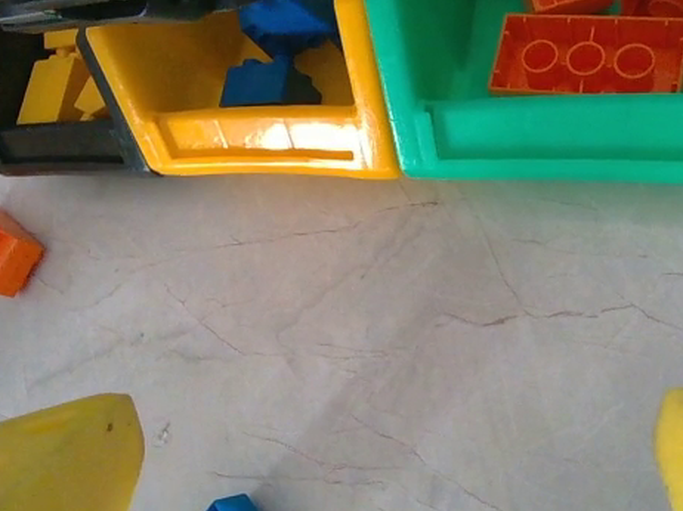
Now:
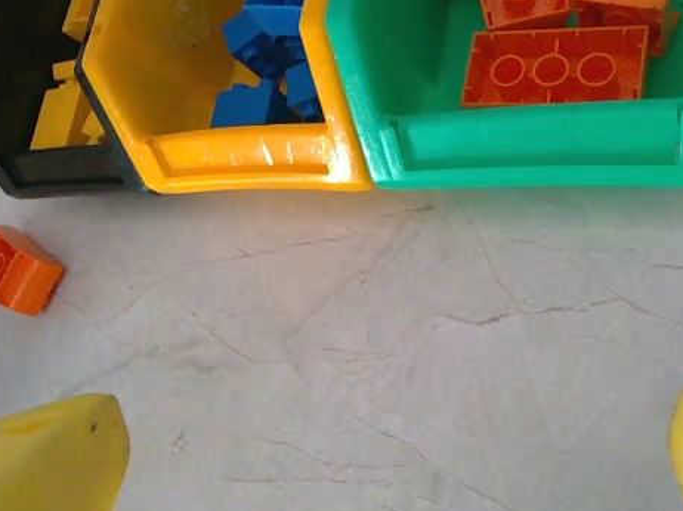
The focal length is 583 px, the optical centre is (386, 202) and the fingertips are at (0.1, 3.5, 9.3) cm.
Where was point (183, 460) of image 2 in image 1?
[168, 453]
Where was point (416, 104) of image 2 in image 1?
[446, 88]
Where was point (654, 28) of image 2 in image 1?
out of view
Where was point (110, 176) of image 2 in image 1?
[108, 155]
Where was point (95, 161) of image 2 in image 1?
[91, 138]
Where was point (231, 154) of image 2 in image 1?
[245, 135]
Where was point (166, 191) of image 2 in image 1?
[170, 172]
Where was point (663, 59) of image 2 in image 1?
out of view
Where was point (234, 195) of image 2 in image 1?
[236, 180]
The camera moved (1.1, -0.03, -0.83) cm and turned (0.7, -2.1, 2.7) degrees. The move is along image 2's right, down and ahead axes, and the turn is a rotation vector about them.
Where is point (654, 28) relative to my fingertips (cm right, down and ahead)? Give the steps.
Same point in image 1: out of view, so can't triangulate
Estimated depth: about 20.1 cm
Right of the camera = (x - centre x) * depth / focal length = (654 - 386) * 20.1 / 583 = 9.2 cm
Down from the camera = (y - centre y) * depth / focal length = (28 - 202) * 20.1 / 583 = -6.0 cm
Offset = (right, down, depth) - fingertips = (9.2, -6.0, 20.1) - (0.1, 3.5, 9.3) = (9.1, -9.5, 10.8) cm
Is that point where the fingertips would close? no
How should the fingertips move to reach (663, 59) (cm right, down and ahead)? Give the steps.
Same point in image 1: out of view, so can't triangulate
Estimated depth: about 20.9 cm
Right of the camera = (x - centre x) * depth / focal length = (663 - 386) * 20.9 / 583 = 9.9 cm
Down from the camera = (y - centre y) * depth / focal length = (59 - 202) * 20.9 / 583 = -5.1 cm
Offset = (right, down, depth) - fingertips = (9.9, -5.1, 20.9) - (0.1, 3.5, 9.3) = (9.8, -8.6, 11.6) cm
Is that point where the fingertips would close? no
